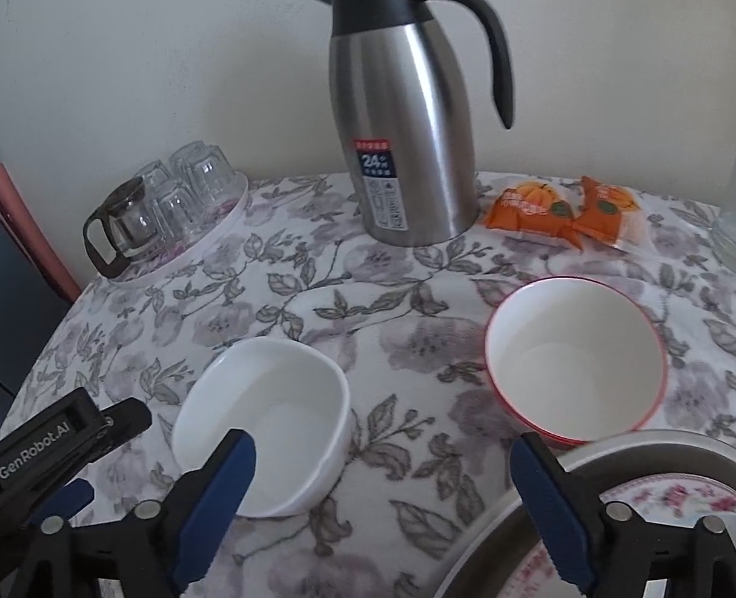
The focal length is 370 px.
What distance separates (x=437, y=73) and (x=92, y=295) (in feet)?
1.91

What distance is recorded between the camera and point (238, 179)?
0.53 metres

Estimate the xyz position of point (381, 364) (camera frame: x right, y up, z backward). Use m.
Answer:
(0.010, -0.050, -0.280)

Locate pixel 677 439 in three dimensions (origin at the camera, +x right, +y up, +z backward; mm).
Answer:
(158, -68, -131)

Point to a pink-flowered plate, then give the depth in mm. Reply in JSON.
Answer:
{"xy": [670, 499], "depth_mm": 121}

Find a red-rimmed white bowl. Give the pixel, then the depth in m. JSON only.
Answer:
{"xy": [575, 355], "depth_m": 0.239}

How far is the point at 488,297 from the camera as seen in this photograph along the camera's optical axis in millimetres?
289

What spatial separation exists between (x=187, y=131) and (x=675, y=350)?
2.416 ft

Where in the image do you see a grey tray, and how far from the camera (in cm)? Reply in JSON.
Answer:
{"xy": [495, 545], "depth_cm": 13.0}

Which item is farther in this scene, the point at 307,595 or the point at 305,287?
the point at 305,287

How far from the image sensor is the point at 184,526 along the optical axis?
6.3 centimetres

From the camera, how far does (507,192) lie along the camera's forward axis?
0.33m

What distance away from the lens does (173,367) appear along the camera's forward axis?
328mm

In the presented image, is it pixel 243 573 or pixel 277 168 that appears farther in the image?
pixel 277 168

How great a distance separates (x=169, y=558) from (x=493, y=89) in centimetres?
32.5

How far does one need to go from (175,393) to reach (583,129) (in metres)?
0.54

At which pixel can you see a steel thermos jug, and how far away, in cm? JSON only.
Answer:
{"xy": [403, 116], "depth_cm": 28.1}

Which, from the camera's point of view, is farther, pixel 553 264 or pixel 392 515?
pixel 553 264

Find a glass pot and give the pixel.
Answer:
[120, 225]

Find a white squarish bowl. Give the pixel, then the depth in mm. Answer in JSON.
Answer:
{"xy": [276, 412], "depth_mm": 269}

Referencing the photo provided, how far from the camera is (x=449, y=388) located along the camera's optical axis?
25.4cm

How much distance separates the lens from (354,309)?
12.58 inches

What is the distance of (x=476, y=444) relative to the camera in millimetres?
221
